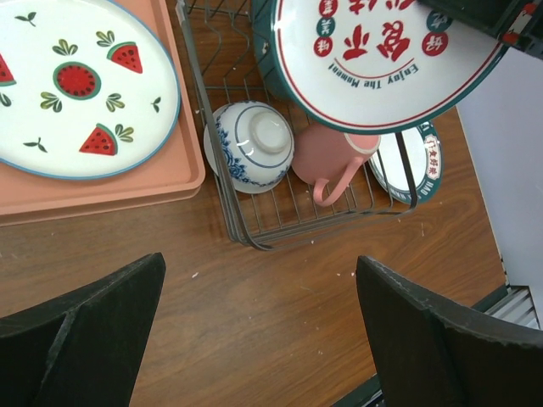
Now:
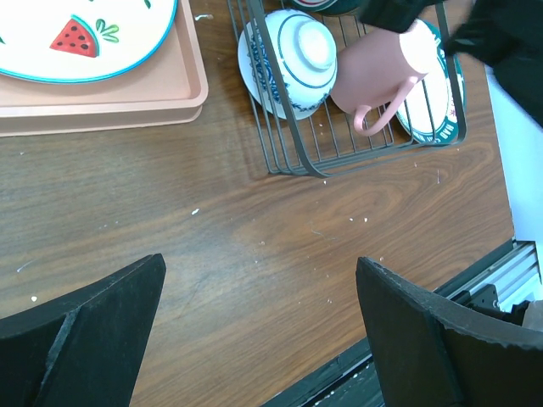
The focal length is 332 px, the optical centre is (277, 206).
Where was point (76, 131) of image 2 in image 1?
[97, 213]
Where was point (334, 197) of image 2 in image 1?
[322, 255]
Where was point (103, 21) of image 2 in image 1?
[121, 126]
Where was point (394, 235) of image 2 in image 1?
hidden
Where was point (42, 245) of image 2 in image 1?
hidden
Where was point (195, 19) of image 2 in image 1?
[196, 112]
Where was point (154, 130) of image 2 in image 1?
[161, 207]
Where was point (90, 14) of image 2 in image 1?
[111, 122]
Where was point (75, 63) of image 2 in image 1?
[98, 161]
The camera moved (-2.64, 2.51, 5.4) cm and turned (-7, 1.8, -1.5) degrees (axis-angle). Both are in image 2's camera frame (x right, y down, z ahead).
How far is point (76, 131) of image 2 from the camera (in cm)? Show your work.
Match in image 1: (97, 213)
Lens distortion: small
Without the rotation = (97, 213) rotated by (7, -1.8, 1.5) degrees = (83, 167)
Shift in y = 167 - 131 = 36 px
Pixels from centre = 167 - 206 = -39 px
Depth = (focal length * move down - pixels from centre * move ahead) / shift = (332 * 2.51 - (-39) * 5.4) / 36 = (833.32 - (-210.6)) / 36 = 1043.92 / 36 = 29.0 cm
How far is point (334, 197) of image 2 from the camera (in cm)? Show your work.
Match in image 1: (322, 255)
Lens distortion: small
Without the rotation = (322, 255) rotated by (7, -1.8, 1.5) degrees = (310, 215)
Shift in x = 310 - 334 = -24 px
Pixels from centre = 310 - 277 = 33 px
Depth = (focal length * move right - pixels from centre * move ahead) / shift = (332 * (-2.64) - 33 * 5.4) / (-24) = (-876.48 - 178.2) / (-24) = -1054.68 / (-24) = 43.9 cm
